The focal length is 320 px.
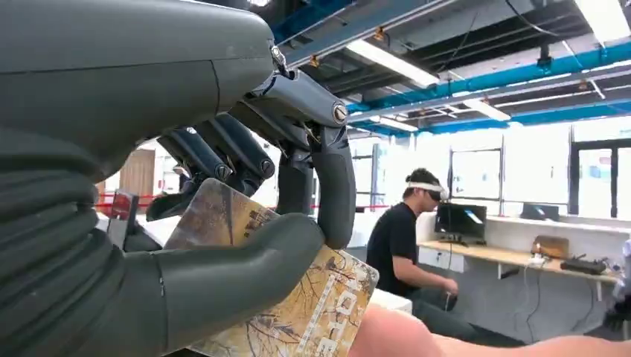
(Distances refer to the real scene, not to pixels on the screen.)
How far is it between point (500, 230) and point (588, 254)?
555mm

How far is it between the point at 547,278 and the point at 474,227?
1.918 feet

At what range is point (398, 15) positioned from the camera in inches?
94.33

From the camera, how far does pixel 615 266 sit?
1.798 meters

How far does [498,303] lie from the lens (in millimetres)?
2307

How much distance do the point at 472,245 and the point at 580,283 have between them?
68.6 cm

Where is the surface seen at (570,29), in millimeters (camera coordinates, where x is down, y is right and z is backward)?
(-1268, 2137, -2673)

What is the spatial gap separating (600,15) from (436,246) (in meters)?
1.849

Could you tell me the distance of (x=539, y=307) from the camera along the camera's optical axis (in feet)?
6.999

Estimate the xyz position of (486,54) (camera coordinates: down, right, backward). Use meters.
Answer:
(-1.266, 1.719, -3.212)

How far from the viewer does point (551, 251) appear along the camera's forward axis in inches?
83.90

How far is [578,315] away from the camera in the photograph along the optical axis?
78.28 inches

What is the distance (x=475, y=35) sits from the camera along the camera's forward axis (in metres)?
2.981

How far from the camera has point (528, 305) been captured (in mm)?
2178

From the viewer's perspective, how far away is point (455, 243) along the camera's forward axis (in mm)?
2579

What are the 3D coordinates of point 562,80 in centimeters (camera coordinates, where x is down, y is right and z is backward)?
(-94.5, 233.7, -301.0)
